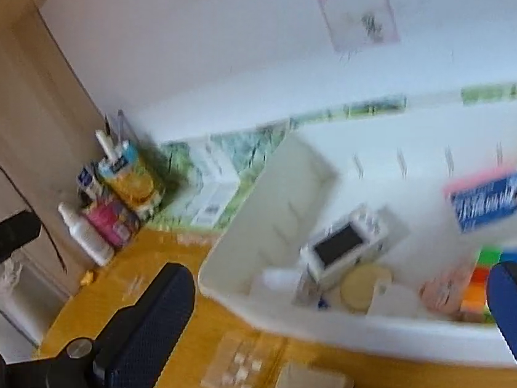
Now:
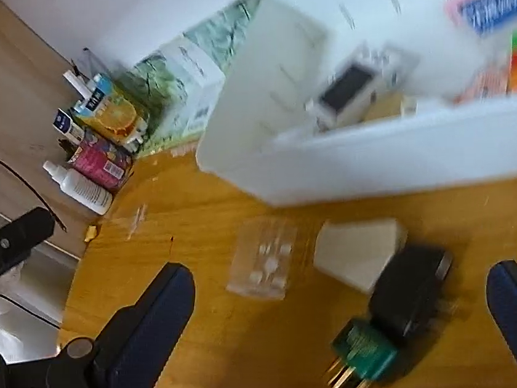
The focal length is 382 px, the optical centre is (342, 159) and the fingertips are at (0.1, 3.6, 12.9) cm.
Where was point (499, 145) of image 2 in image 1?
[438, 347]
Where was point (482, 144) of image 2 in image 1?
[424, 344]
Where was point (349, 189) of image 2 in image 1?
[316, 337]
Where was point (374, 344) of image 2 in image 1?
out of view
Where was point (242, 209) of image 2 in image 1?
[227, 318]
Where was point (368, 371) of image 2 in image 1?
out of view
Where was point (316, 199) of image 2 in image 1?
[288, 333]
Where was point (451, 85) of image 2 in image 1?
[425, 269]
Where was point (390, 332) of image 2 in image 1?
out of view
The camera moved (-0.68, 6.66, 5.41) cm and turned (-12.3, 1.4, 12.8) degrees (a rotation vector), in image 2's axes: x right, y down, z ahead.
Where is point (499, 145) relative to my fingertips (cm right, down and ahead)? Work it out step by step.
Same point in image 1: (438, 347)
Lens distortion: too large to triangulate
Depth by eye ≈ 20.4 cm
Right of the camera ≈ 9.0 cm
Down from the camera ≈ -0.8 cm
From the fingertips = (right, down, depth) − fingertips = (9.0, -0.8, 20.4) − (0.1, 3.6, 12.9) = (8.9, -4.4, 7.5) cm
Between the fingers? no
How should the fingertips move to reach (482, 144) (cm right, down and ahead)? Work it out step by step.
Same point in image 1: (424, 344)
Lens distortion: too large to triangulate
Depth by eye ≈ 20.4 cm
Right of the camera ≈ 7.9 cm
Down from the camera ≈ -0.8 cm
From the fingertips = (right, down, depth) − fingertips = (7.9, -0.8, 20.4) − (0.1, 3.6, 12.9) = (7.8, -4.4, 7.5) cm
Between the fingers? no
